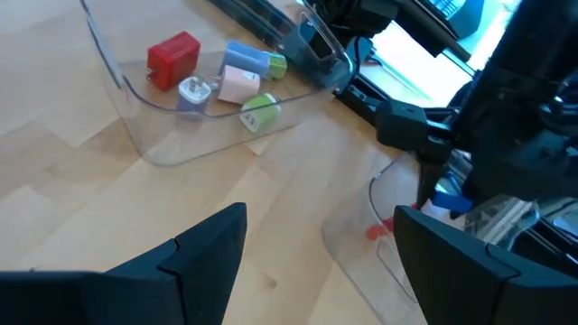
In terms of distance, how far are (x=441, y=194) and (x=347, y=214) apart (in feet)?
0.396

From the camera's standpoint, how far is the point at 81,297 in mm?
36

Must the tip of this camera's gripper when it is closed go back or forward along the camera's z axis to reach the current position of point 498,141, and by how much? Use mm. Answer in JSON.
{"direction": "forward", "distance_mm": 115}

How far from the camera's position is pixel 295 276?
307 millimetres

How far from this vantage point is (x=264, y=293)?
28.6 centimetres

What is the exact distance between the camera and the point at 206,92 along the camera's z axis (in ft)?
1.069

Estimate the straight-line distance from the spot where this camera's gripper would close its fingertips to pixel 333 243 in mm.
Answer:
252

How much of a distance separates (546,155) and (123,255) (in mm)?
344

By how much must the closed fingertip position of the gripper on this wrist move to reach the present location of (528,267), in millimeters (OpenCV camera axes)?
(40, 3, -48)

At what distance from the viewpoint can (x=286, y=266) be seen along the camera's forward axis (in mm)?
309

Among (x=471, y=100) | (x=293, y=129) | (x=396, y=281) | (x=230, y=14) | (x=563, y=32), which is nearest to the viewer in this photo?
(x=563, y=32)

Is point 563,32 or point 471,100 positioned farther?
point 471,100

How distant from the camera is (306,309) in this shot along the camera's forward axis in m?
0.296

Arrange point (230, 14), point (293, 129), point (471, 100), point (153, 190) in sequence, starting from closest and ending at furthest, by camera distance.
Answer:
point (471, 100) → point (153, 190) → point (293, 129) → point (230, 14)

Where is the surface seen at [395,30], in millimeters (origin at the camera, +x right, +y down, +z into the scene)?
(255, -333, 716)

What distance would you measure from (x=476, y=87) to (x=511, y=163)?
7.3 centimetres

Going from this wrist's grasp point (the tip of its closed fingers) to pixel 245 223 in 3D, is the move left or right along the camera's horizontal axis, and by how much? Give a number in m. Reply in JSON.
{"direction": "left", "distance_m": 0.027}

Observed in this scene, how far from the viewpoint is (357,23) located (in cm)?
38.8

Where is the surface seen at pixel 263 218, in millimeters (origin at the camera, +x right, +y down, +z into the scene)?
(-31, 59, 324)

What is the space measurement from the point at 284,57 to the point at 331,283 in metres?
0.309

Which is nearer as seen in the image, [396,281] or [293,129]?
[396,281]

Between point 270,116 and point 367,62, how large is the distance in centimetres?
34.2

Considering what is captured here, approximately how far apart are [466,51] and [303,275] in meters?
0.644

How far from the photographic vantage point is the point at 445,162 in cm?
26.5

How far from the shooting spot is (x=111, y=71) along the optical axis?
0.805 feet

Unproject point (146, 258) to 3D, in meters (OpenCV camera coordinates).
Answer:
(-0.032, 0.021, 0.064)
